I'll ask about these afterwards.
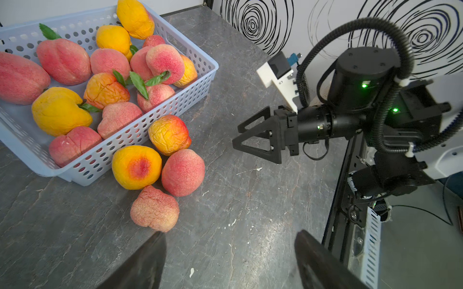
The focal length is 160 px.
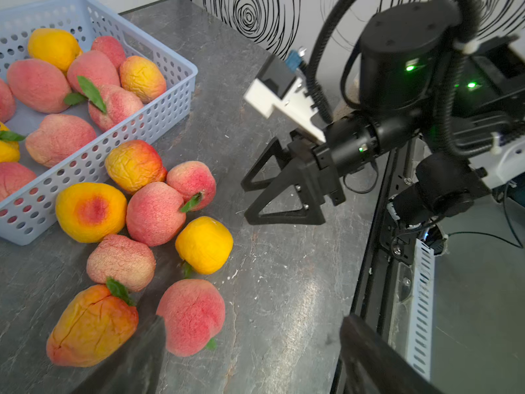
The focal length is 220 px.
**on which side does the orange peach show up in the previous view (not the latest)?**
left

